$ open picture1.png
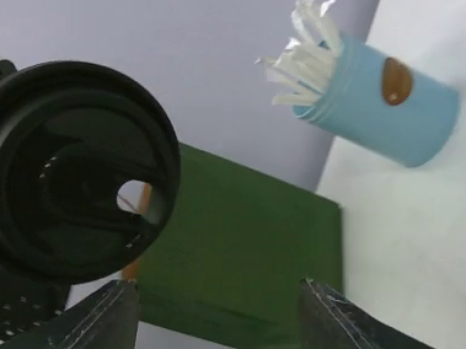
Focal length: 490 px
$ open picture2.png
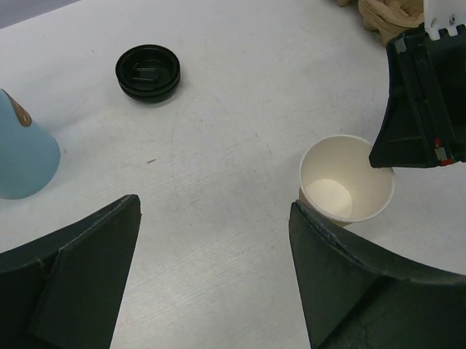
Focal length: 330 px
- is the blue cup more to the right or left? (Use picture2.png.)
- left
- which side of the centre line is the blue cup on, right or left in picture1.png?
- right
